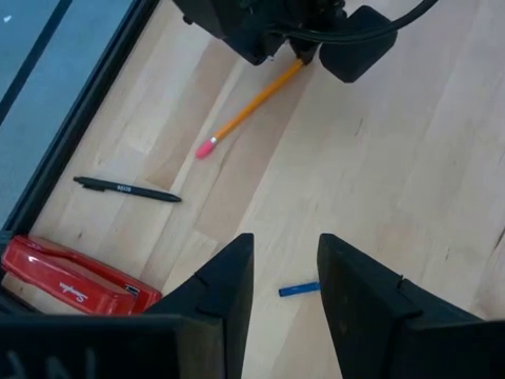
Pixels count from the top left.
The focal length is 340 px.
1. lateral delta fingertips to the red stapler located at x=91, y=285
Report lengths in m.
0.174 to the left
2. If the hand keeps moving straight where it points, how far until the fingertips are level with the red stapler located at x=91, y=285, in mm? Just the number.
184
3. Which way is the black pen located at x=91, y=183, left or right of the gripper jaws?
left
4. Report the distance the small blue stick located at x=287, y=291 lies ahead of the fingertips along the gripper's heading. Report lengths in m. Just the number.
0.195
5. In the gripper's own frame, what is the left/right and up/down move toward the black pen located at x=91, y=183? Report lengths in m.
0.214 to the left, 0.077 down
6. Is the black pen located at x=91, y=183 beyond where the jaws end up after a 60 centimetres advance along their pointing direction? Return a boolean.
false
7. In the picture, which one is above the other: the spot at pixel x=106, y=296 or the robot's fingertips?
the robot's fingertips
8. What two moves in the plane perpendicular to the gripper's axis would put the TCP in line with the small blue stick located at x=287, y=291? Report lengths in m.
0.021 to the right, 0.157 down
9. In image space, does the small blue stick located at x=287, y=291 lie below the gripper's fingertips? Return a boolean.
true
